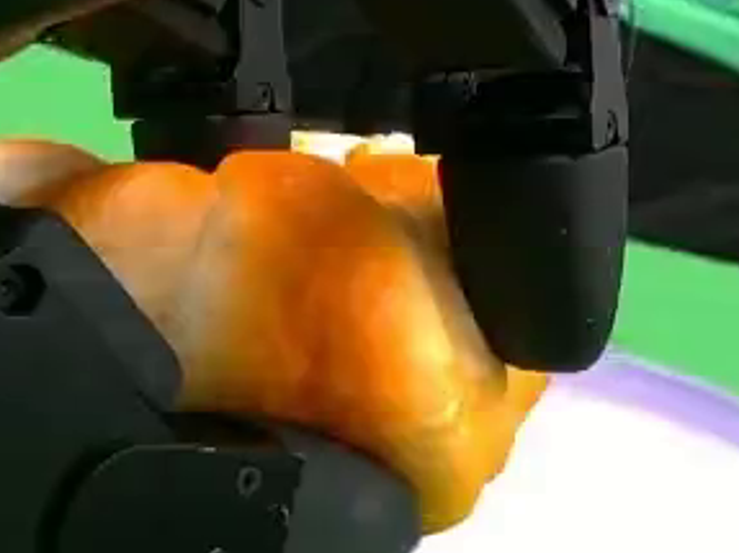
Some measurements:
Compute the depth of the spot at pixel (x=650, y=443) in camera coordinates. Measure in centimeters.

The spot at pixel (x=650, y=443) sits about 36.1 centimeters away.

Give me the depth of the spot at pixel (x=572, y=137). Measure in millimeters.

It's 121 millimeters away.

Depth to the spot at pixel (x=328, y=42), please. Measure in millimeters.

Depth: 958 millimeters.

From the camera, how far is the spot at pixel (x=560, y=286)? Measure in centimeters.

About 12.5 centimeters.

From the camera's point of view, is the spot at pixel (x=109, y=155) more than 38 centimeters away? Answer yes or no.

yes

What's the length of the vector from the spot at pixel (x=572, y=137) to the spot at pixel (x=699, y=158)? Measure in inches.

Estimated: 36.2 inches.

